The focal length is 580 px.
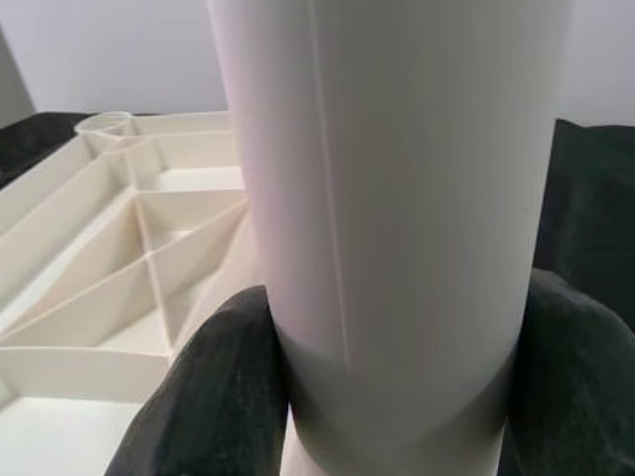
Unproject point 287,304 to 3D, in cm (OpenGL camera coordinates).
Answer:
(-0.4, -0.8, -7.1)

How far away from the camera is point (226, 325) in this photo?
74 millimetres

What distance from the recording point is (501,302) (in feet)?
0.219

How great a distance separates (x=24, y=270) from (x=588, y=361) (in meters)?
0.395

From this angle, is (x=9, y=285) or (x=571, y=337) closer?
(x=571, y=337)

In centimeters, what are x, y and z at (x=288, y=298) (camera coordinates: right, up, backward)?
(-0.3, -0.7, -7.0)

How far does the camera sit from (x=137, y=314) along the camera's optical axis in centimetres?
34.2

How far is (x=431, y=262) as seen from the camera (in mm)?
60

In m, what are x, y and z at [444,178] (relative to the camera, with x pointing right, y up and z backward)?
(0.013, 0.006, -0.056)

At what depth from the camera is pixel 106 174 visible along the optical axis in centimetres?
49.0

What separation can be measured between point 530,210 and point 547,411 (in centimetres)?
2.4

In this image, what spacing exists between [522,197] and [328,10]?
0.093 ft

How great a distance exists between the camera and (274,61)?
0.184 feet

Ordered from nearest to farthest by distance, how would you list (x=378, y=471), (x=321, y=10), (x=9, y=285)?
(x=321, y=10) → (x=378, y=471) → (x=9, y=285)

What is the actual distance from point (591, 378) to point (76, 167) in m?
0.498

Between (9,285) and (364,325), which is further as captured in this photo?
(9,285)

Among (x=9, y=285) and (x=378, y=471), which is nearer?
(x=378, y=471)

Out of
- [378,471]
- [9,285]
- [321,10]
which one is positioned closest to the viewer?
[321,10]

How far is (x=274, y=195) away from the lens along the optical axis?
2.49 inches

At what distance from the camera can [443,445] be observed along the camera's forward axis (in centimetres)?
7.5

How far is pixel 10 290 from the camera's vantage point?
0.372m

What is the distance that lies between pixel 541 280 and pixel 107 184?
457mm
